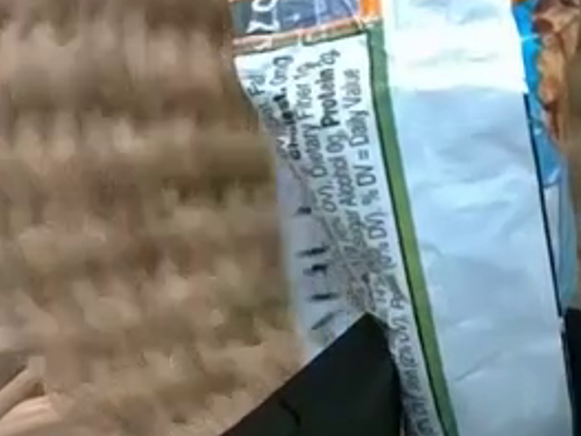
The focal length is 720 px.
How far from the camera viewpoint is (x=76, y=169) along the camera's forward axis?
11.2cm

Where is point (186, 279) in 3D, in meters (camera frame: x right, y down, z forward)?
(-0.016, 0.010, 0.117)

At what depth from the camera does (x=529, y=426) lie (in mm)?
86

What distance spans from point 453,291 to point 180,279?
0.049 metres

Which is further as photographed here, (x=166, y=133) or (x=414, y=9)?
(x=166, y=133)

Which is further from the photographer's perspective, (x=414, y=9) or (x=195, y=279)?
(x=195, y=279)

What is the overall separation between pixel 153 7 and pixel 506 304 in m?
0.063

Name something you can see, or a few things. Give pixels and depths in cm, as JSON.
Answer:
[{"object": "bar", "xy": [451, 237], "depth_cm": 8.4}]

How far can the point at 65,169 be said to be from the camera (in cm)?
11.2

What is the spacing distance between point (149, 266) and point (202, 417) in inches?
1.09

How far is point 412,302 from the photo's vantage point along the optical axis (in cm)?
8.6

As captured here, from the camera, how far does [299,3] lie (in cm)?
8.8

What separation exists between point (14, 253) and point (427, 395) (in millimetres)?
67

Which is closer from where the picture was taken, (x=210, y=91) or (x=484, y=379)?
(x=484, y=379)

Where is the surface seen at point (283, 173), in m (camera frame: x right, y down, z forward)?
(-0.001, -0.007, 0.111)

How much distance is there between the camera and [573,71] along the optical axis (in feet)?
0.337

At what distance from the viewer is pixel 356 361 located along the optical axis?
8.4 cm

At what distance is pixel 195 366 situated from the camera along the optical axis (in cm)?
12.1
